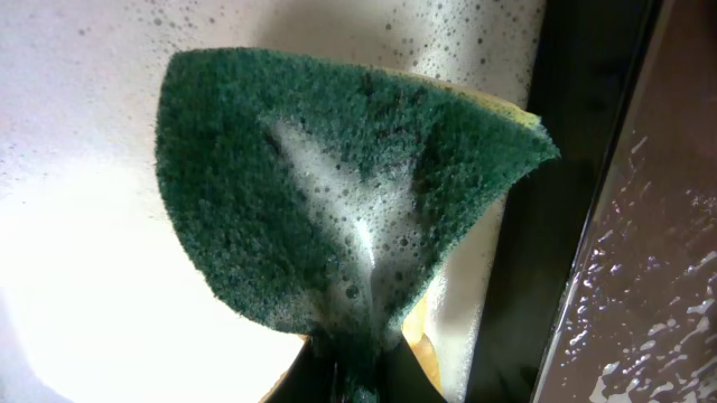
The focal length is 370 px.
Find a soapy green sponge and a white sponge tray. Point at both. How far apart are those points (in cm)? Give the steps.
Soapy green sponge: at (335, 202), depth ≈ 7.3 cm
White sponge tray: at (91, 314), depth ≈ 12.4 cm
Difference across the image ≈ 9.6 cm
Depth difference = 12.4 − 7.3 = 5.1 cm
Total distance = √(difference across the image² + depth difference²) = √(9.6² + 5.1²) = 10.9 cm
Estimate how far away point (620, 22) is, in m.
0.099
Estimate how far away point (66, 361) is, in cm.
13.2
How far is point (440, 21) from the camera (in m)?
0.105
